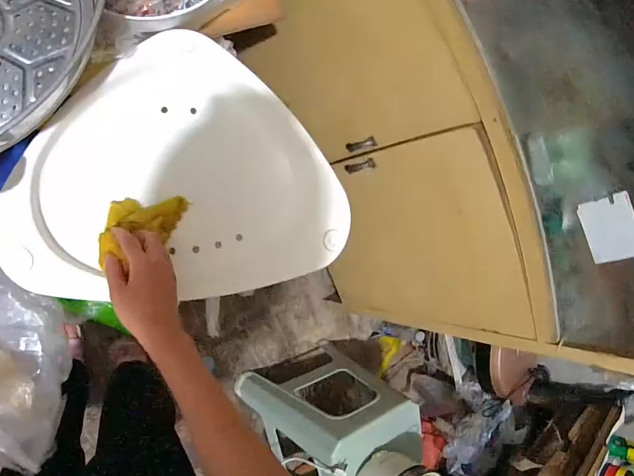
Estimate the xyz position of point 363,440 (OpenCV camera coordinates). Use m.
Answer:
(0.125, 0.478, 0.916)

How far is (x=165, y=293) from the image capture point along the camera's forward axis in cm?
41.1

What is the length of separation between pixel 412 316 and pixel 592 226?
0.620 metres

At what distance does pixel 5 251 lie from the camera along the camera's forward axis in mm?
373

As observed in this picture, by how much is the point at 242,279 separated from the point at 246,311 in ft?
2.181

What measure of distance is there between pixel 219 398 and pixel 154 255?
0.173 meters

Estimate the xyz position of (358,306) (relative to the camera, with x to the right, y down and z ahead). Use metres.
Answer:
(0.130, 0.210, 1.286)

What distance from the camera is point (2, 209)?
371mm

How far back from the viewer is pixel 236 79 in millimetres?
539

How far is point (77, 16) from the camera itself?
377 millimetres

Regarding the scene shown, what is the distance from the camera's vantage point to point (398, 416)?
3.184 feet

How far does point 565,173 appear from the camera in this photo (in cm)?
57.0

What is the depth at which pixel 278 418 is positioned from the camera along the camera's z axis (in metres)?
1.048

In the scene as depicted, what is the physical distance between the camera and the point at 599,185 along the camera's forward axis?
528 millimetres

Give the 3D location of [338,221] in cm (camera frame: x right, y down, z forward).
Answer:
(3.1, -2.3, 59.9)

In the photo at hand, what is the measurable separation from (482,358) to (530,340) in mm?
415
